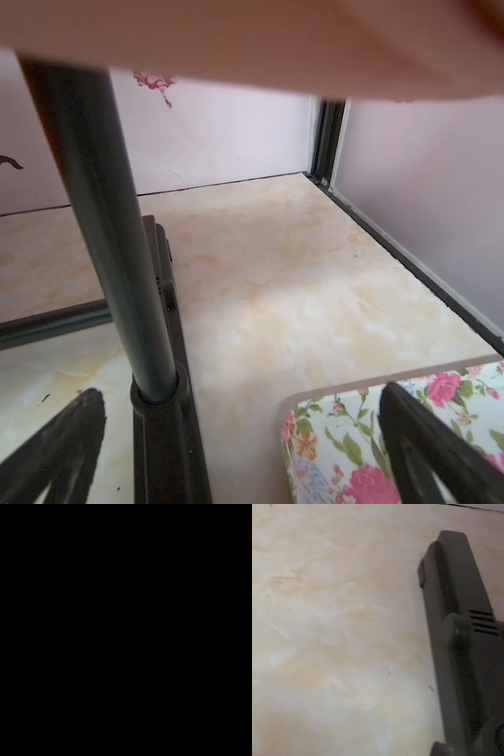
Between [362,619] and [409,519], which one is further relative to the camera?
[409,519]

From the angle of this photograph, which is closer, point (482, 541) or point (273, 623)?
point (273, 623)

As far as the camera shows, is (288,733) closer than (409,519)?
Yes

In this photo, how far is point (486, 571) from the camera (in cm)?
33.7

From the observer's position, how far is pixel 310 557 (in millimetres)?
294

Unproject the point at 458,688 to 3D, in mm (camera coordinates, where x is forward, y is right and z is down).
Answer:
(209, 43, 31)

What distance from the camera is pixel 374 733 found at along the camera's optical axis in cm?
19.3

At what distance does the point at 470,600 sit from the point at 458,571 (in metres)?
0.034

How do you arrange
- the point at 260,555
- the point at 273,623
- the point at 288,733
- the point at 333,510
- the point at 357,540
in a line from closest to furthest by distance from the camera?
the point at 288,733 < the point at 273,623 < the point at 260,555 < the point at 357,540 < the point at 333,510

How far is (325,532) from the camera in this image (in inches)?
13.08

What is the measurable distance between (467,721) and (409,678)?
0.044 meters

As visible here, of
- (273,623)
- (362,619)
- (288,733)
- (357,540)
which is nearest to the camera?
(288,733)

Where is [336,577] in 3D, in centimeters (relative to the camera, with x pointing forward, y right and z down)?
(28.0, -3.9, -4.5)

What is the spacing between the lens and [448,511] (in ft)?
1.363

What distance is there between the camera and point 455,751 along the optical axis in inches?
4.12

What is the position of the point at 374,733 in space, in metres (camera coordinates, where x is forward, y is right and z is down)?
(0.193, -0.005, 0.055)

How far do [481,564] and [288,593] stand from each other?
0.197m

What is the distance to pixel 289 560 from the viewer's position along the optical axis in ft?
0.931

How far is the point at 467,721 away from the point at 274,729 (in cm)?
10.6

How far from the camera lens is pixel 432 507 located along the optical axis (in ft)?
1.378

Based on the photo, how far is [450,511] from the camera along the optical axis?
0.416 meters

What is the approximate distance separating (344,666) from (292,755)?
0.067 m

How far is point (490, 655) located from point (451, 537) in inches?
5.19
